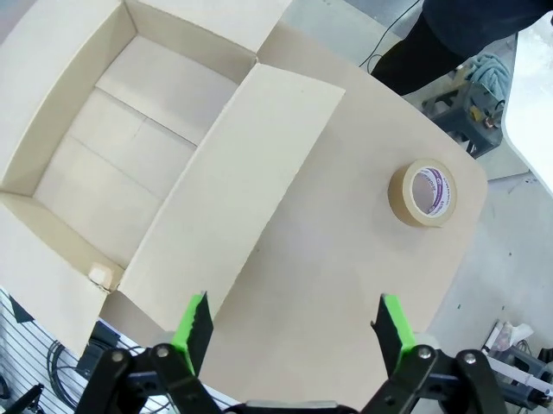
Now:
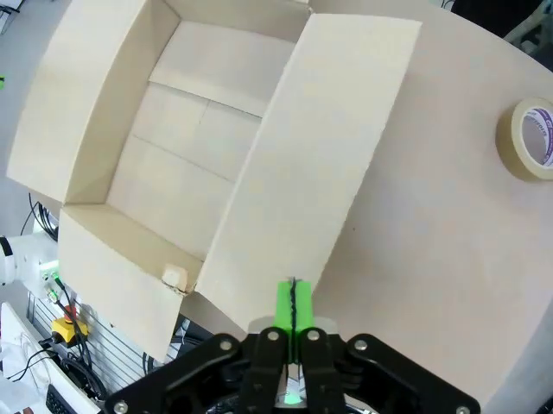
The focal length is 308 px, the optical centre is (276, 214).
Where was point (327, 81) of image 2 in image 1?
[259, 126]
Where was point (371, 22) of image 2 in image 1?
[305, 84]
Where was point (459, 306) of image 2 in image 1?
[344, 324]
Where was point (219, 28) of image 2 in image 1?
[169, 52]
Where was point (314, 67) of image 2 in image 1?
[250, 112]
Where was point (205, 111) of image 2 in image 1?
[141, 127]
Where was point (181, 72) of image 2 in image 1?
[126, 85]
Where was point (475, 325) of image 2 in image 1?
[359, 341]
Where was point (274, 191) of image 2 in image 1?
[200, 210]
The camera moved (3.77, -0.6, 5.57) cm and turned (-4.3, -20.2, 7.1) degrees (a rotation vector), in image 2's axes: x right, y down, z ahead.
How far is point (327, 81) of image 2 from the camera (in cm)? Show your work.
Same point in image 1: (259, 126)
Lens distortion: too large to triangulate
Depth ≈ 27.2 cm
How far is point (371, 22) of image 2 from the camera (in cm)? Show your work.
Same point in image 1: (305, 84)
Lens distortion: too large to triangulate
Depth ≈ 24.8 cm
